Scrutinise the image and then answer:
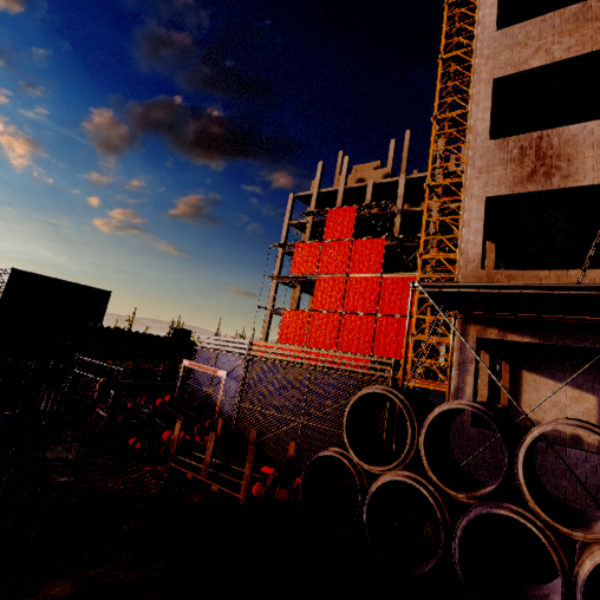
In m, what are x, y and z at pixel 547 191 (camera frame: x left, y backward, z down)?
(-6.56, -9.31, -2.85)

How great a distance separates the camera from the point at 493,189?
33.0ft

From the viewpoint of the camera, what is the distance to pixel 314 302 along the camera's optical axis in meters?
41.1

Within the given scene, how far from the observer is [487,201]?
10.3 meters

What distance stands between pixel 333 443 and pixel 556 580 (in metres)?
4.01

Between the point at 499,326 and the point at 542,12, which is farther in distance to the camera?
the point at 542,12

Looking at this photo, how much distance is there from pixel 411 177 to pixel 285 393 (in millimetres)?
36688

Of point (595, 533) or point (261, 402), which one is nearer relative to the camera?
point (595, 533)

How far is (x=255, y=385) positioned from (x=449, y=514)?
5.48 metres

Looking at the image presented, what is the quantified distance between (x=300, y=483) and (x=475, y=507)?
2.72 meters

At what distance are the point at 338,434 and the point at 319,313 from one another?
3260 cm

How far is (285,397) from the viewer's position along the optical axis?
348 inches

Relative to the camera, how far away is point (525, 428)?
48.4 feet

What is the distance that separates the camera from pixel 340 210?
41732 mm

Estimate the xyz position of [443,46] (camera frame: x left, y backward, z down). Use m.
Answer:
(-10.35, -25.15, -18.22)

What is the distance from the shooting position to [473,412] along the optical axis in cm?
938

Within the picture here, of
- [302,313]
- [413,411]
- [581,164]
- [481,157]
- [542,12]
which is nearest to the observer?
[413,411]

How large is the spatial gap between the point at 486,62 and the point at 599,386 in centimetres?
1256

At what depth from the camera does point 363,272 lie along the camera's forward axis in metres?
38.1

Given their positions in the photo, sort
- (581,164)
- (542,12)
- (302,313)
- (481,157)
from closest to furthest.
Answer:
(581,164)
(481,157)
(542,12)
(302,313)

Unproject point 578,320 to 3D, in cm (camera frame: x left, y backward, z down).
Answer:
(-642, -826, 48)

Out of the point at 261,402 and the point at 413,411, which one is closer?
the point at 413,411

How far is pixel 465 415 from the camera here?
9357mm
